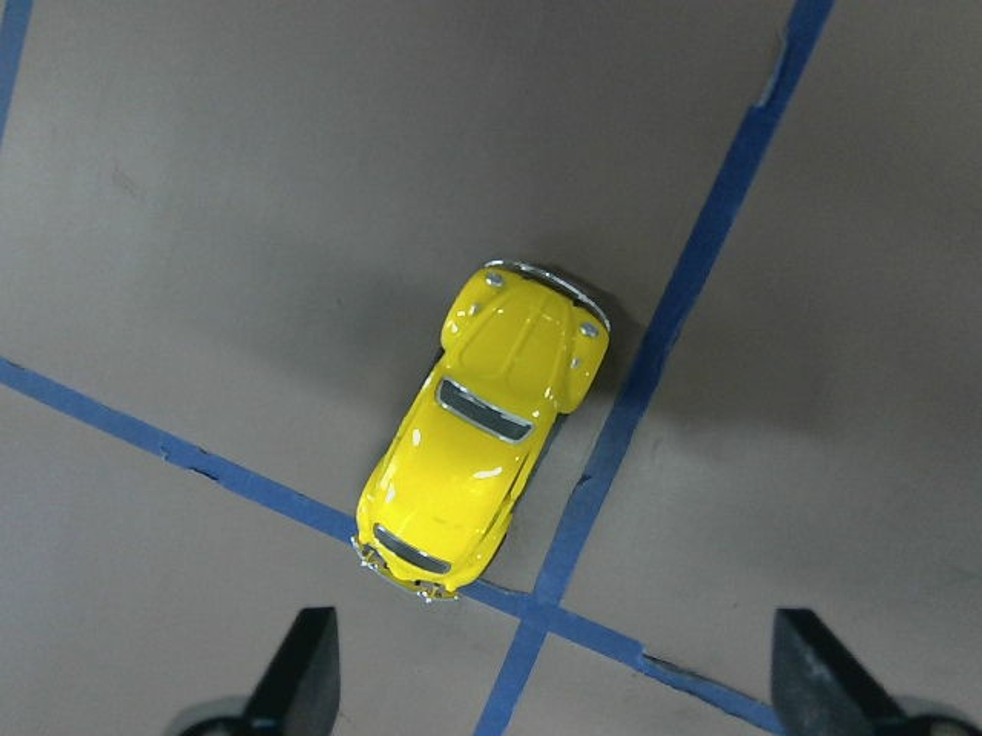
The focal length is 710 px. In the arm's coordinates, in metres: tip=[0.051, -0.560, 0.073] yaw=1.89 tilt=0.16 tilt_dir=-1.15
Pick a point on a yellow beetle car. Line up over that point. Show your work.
Yellow beetle car: at (523, 338)
Where the gripper would land: (572, 511)
Offset right in the picture ~ -0.012 m
Offset up in the picture ~ 0.061 m
Picture right, in the arm's axes = (cos(yaw), sin(yaw)) = (cos(1.89), sin(1.89)) = (-0.314, 0.949)
Picture up, in the arm's axes = (-sin(yaw), cos(yaw)) = (-0.949, -0.314)
Move = offset right * picture right + offset up * picture up = -0.012 * (-0.314, 0.949) + 0.061 * (-0.949, -0.314) = (-0.054, -0.031) m
Target = tip + move = (0.051, -0.560) + (-0.054, -0.031) = (-0.003, -0.591) m
Length of the move = sqrt((-0.054)**2 + (-0.031)**2) = 0.062 m
Already lined up (within 0.02 m)? 0.062 >= 0.02, so no
